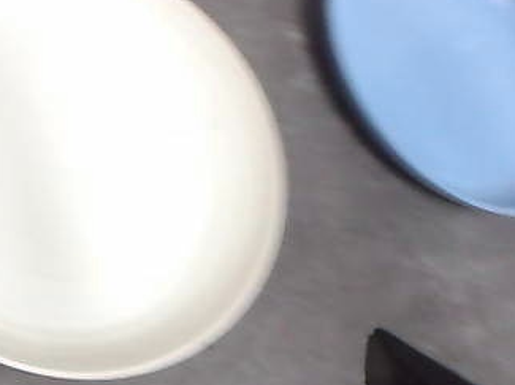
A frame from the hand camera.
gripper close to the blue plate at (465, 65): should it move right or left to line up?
Right

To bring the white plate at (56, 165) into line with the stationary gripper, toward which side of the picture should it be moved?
Right

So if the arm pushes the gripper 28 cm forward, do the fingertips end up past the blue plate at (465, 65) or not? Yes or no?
No

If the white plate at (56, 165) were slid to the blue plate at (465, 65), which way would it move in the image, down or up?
Up

